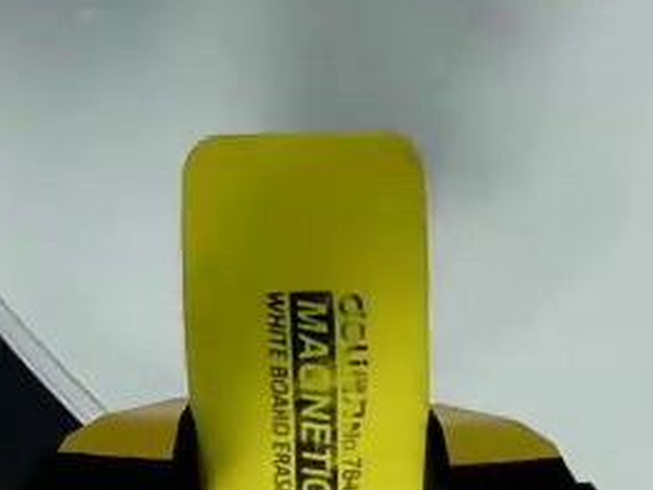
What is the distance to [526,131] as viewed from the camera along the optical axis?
22.9 centimetres

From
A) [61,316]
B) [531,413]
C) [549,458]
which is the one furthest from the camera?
[61,316]

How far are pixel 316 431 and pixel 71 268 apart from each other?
208 mm

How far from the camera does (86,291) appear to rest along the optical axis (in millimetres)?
251

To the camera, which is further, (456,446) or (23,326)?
(23,326)

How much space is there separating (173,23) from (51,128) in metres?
0.088

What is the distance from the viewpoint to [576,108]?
227 mm

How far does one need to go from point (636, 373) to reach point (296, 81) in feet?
0.731

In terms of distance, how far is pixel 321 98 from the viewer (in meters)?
0.238

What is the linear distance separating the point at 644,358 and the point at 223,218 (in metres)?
0.231

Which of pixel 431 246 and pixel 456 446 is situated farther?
pixel 431 246

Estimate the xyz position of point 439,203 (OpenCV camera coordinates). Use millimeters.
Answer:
(51, -18, 234)

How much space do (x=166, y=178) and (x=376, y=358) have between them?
0.183m

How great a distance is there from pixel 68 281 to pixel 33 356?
2.02 inches

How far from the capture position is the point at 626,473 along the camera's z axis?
0.229m

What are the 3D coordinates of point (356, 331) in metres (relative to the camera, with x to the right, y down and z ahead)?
(0.005, 0.015, 0.093)

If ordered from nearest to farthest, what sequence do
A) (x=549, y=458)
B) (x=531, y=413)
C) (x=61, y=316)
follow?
(x=549, y=458) → (x=531, y=413) → (x=61, y=316)

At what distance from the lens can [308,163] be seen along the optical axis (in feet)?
0.318

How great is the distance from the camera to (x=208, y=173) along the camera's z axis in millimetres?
94

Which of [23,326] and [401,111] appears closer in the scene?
[401,111]

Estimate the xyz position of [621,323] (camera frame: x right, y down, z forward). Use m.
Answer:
(0.143, 0.042, 0.227)

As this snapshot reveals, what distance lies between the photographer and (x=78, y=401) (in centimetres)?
25.3

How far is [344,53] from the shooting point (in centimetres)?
23.7
